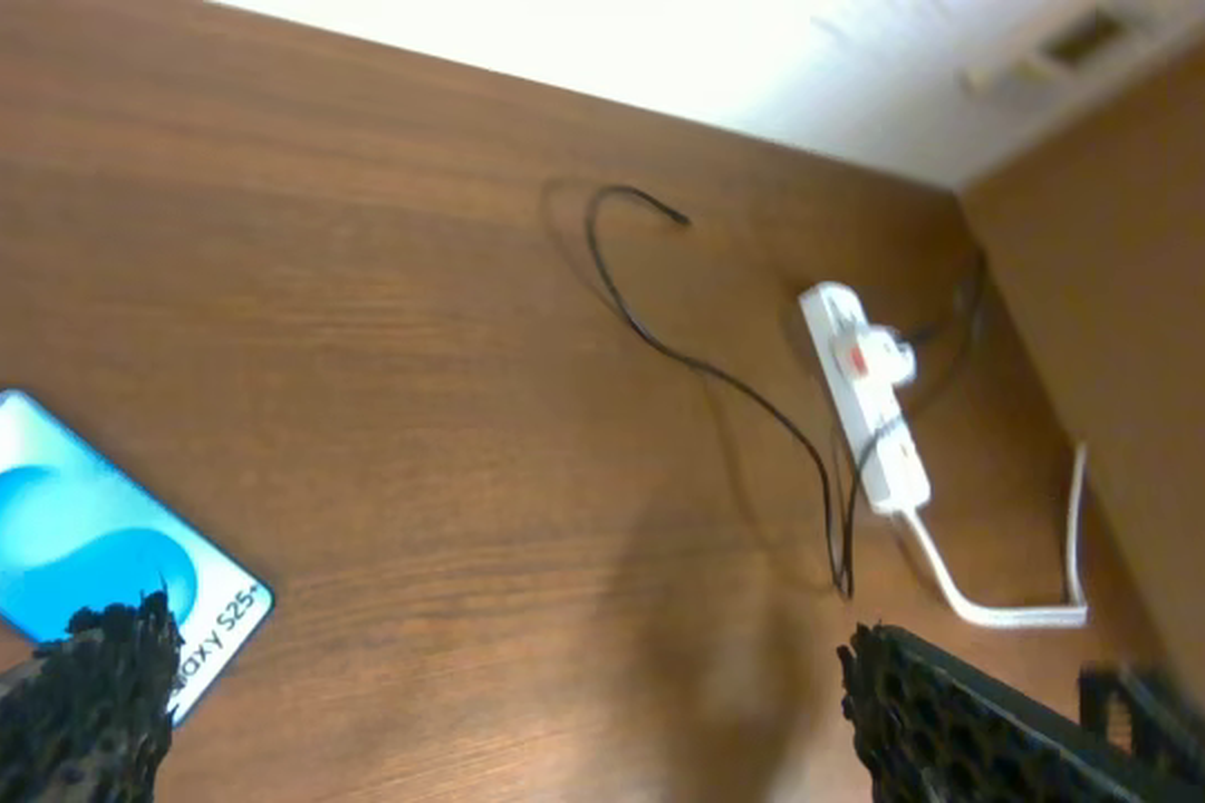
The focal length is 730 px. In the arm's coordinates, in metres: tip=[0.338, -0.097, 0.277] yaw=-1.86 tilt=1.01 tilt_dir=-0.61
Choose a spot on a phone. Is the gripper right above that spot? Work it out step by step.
Phone: at (5, 505)
Going straight down, the gripper lands at: (225, 739)
Error right in the picture ~ -0.109 m
Error up in the picture ~ 0.087 m
Picture right, in the arm's axes = (cos(yaw), sin(yaw)) = (cos(-1.86), sin(-1.86)) = (-0.285, -0.958)
Picture up, in the arm's axes = (-sin(yaw), cos(yaw)) = (0.958, -0.285)
Move = error right * picture right + error up * picture up = -0.109 * (-0.285, -0.958) + 0.087 * (0.958, -0.285) = (0.114, 0.080) m
Goal = tip + move = (0.338, -0.097) + (0.114, 0.080) = (0.452, -0.017) m
Distance to move = sqrt(0.114**2 + 0.080**2) = 0.139 m
Lined up (within 0.02 m)? 0.139 >= 0.02, so no
